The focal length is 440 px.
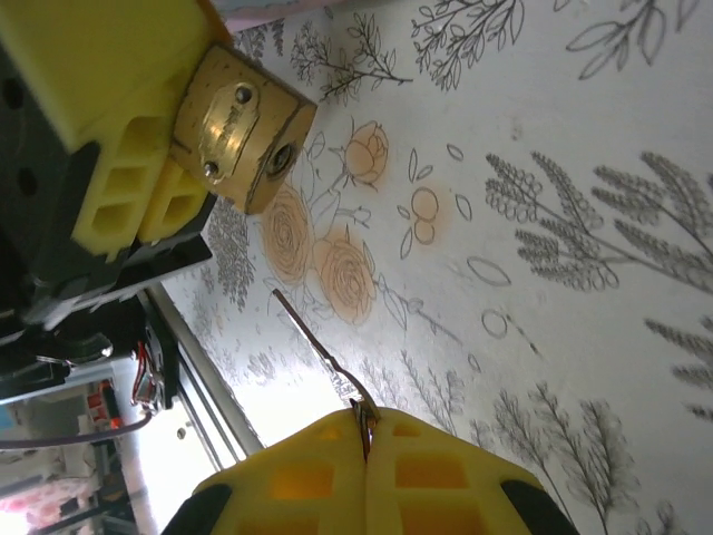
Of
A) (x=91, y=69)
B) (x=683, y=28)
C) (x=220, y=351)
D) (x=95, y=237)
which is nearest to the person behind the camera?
(x=683, y=28)

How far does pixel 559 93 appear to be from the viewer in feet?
0.25

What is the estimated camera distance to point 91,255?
108 mm

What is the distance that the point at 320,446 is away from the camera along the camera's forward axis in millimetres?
74

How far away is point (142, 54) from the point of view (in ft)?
0.28

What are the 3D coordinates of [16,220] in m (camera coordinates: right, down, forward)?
(-0.076, -0.010, 0.095)

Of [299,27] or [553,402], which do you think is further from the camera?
[299,27]

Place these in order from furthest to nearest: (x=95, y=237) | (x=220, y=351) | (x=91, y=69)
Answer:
(x=220, y=351)
(x=95, y=237)
(x=91, y=69)

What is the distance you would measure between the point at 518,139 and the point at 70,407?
134.6 centimetres

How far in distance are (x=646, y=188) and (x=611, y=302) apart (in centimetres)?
1.9

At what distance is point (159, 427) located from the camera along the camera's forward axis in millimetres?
451

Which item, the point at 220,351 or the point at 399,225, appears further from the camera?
the point at 220,351

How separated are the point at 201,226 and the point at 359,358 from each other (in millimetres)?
66

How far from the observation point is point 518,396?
91 mm

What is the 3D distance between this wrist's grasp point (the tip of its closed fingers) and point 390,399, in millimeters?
34

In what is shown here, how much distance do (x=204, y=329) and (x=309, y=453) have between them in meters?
0.21

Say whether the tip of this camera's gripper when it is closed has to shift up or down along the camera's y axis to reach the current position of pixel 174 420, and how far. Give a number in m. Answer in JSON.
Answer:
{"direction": "down", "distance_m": 0.100}

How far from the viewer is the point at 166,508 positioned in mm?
496

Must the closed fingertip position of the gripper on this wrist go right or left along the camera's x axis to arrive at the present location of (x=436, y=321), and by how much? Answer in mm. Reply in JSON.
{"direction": "right", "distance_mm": 18}

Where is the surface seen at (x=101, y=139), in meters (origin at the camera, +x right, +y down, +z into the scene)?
(-0.052, -0.026, 0.088)

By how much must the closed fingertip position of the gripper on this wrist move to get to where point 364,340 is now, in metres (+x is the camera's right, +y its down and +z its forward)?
(0.000, -0.013, 0.039)

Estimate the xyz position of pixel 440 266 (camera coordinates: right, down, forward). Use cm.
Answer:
(1.9, 0.0, 10.3)

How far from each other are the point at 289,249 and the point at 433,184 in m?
0.08

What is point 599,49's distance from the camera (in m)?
0.07

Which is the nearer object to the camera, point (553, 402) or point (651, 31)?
point (651, 31)

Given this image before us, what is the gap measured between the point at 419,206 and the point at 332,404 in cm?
8.2

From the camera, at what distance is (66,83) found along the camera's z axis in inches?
3.24
